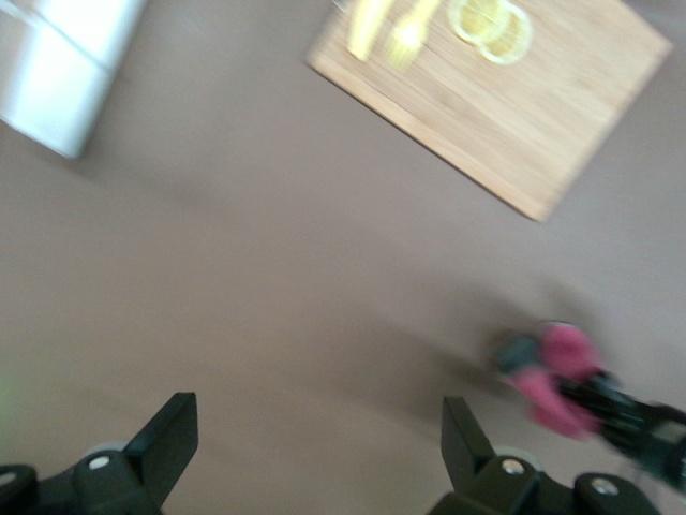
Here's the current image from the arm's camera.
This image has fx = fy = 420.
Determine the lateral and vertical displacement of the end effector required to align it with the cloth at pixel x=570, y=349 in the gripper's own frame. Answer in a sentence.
It's 0.275 m to the right and 0.069 m down in the gripper's frame.
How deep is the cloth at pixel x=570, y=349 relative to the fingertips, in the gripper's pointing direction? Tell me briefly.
0.320 m forward.
